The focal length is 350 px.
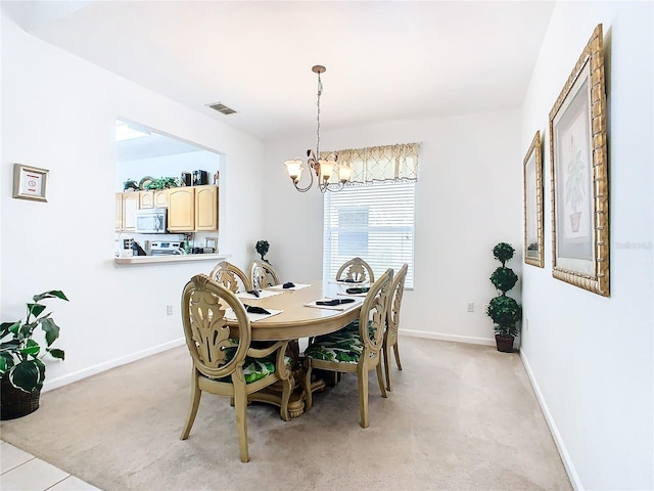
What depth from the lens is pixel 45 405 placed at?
8.14 ft

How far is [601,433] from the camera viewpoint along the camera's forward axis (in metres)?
1.34

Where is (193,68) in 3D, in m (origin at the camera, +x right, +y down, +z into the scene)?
(-1.16, -1.54, 3.06)

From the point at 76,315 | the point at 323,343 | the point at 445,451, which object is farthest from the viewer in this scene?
the point at 76,315

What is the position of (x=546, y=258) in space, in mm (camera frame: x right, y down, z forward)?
(1529, 89, 2451)

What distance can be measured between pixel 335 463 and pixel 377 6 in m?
2.68

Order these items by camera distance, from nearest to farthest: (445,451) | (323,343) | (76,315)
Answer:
(445,451) → (323,343) → (76,315)

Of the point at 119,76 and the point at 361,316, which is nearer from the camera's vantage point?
the point at 361,316

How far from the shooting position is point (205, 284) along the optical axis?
5.84ft

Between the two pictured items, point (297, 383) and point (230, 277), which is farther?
point (230, 277)

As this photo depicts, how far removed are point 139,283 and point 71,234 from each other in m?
0.81

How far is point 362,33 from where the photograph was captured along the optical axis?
2.48 meters

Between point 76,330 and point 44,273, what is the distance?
55cm

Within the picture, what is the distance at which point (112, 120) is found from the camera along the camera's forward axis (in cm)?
322

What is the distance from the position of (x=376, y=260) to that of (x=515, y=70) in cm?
250

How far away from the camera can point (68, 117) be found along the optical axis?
2883mm

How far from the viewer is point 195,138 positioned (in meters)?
4.12

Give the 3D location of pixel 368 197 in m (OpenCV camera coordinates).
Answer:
(0.55, -0.63, 4.63)

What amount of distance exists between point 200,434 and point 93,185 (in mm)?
2307

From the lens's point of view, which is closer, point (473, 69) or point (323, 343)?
point (323, 343)

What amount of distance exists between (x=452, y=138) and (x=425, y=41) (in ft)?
5.80

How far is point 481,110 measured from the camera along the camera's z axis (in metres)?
3.99

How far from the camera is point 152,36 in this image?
260 cm
